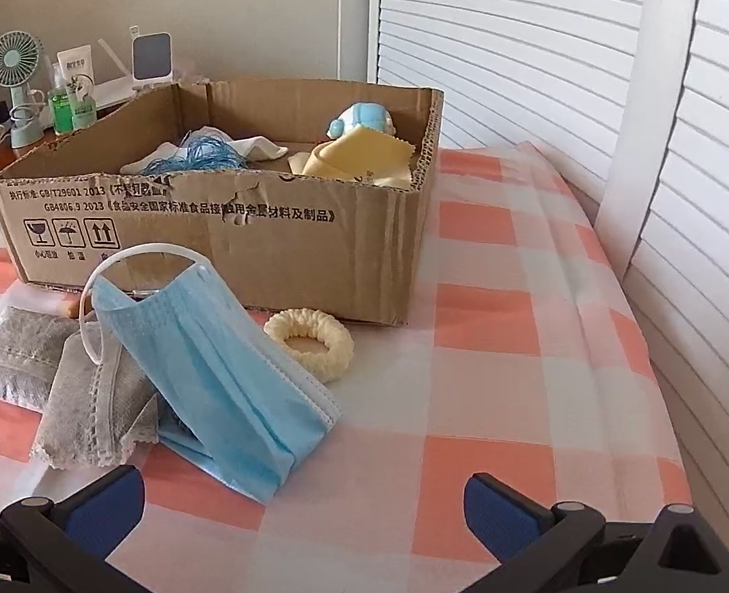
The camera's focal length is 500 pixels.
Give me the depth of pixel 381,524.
Pixel 381,524 is at a depth of 0.169 m.
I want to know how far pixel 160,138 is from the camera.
Relative to the camera, pixel 160,138 sits at a depth of 0.428 m.
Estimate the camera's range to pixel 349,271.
The camera sees pixel 349,271 at a depth of 0.237 m.
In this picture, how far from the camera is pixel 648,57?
Pixel 648,57 has a depth from the camera of 0.299 m.
